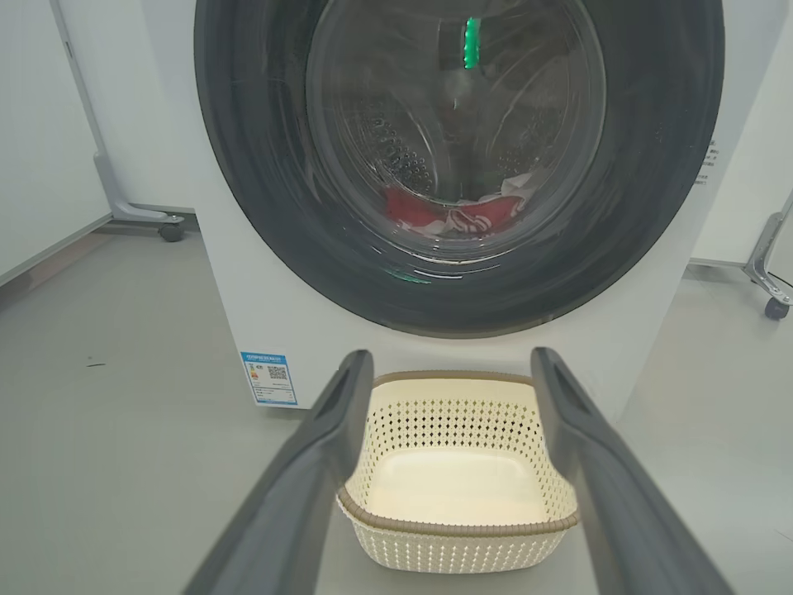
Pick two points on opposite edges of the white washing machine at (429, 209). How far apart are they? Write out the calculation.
Physical size ≈ 53.8 cm
Edge pixels: (195, 209), (708, 209)
Size in pixels = 708 − 195 = 513 px
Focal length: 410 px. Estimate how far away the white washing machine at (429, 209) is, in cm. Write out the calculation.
Distance = focal length × physical size / size in pixels = 410 × 53.8 / 513 = 43.0 cm
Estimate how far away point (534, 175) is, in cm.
45.7
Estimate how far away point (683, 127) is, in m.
0.348
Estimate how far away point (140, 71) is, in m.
0.786
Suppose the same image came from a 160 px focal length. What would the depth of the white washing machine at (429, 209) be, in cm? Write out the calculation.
Distance = focal length × physical size / size in pixels = 160 × 53.8 / 513 = 16.8 cm
